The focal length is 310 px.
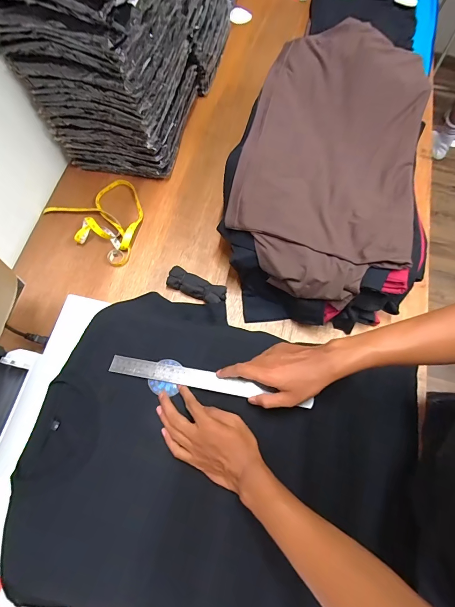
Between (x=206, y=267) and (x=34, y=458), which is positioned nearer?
(x=34, y=458)

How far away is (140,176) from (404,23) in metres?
1.009

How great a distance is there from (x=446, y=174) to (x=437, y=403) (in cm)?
181.6

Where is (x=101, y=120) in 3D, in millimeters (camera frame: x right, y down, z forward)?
(-252, -366, 624)

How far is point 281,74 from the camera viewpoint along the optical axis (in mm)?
661

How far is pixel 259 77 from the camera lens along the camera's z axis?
3.102ft

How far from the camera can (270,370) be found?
0.454 metres

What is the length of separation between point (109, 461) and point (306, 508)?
0.290 metres

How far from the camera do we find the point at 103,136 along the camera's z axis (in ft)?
2.195

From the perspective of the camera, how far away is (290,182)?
60.2 cm

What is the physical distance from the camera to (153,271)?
68.9 centimetres

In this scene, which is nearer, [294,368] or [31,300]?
[294,368]

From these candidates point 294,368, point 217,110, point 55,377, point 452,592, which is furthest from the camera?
point 217,110

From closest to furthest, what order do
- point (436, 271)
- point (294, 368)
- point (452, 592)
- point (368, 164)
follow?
point (452, 592) → point (294, 368) → point (368, 164) → point (436, 271)

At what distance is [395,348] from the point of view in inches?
16.38

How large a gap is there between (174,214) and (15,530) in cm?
62.7

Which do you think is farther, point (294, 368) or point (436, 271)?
point (436, 271)

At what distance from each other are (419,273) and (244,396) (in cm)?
42.4

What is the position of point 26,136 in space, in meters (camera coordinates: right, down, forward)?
(-0.438, -0.362, 0.680)

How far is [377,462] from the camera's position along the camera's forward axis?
0.489 metres

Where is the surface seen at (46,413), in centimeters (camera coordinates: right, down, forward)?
(-27.9, 17.1, 48.3)

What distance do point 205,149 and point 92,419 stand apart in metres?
0.639

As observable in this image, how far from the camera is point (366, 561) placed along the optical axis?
31.8cm
